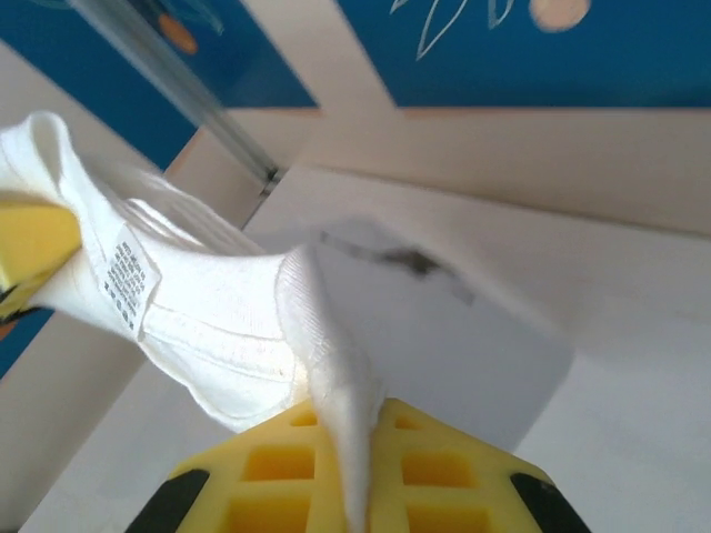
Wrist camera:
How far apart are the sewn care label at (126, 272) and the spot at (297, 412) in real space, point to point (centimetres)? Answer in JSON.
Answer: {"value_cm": 9}
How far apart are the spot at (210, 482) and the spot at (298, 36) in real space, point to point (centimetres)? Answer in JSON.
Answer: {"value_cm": 47}
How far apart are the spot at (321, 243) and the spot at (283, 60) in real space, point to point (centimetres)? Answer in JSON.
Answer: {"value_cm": 24}
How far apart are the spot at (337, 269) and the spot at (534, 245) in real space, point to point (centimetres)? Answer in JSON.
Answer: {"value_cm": 24}
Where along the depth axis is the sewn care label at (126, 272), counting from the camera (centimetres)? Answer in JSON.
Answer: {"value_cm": 14}
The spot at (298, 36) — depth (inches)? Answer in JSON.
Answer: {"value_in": 18}
